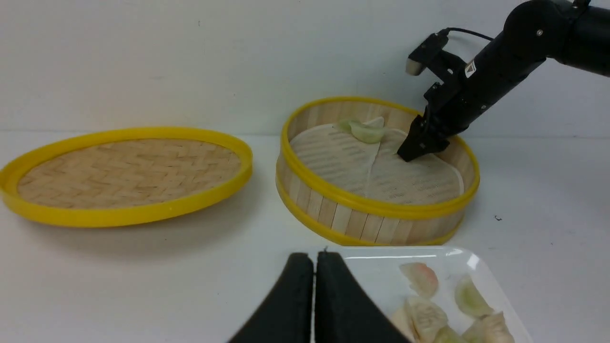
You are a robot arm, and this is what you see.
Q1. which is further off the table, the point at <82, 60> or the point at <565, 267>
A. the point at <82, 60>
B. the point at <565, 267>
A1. A

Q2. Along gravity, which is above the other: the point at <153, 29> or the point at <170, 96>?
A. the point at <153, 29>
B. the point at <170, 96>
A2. A

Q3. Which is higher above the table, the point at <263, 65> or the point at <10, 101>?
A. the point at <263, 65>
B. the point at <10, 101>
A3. A

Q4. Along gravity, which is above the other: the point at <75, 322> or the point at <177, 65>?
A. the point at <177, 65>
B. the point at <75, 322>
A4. A

